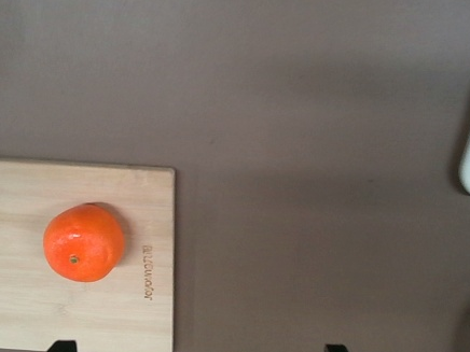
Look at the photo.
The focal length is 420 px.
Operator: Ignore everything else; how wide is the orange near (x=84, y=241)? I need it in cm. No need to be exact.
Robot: 7
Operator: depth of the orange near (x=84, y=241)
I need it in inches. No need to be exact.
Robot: 15
